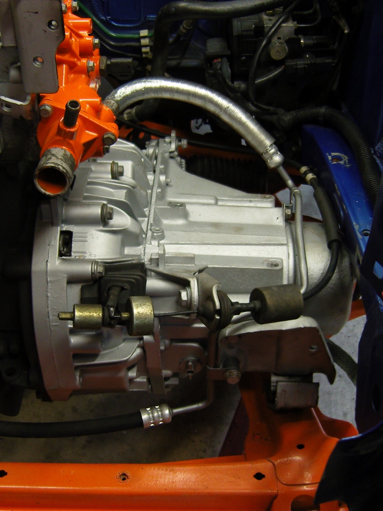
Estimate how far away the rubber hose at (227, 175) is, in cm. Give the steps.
Edge pixels: (186, 170), (266, 176)
Real size ≈ 13.4 cm
Size in the image = √((266 − 186)² + (176 − 170)²) = 80 px
Focal length ≈ 670 px
Depth = focal length × real size ÷ size in the image = 670 × 13.4 ÷ 80 = 112.2 cm
